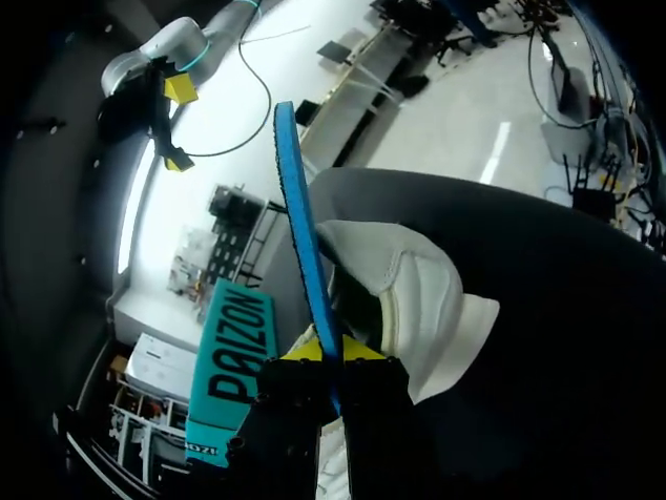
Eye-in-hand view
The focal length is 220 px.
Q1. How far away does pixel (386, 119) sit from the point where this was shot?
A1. It's about 7.7 feet away.

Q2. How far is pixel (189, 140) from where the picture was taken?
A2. Around 7.1 feet.

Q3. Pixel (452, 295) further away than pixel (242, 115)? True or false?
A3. False

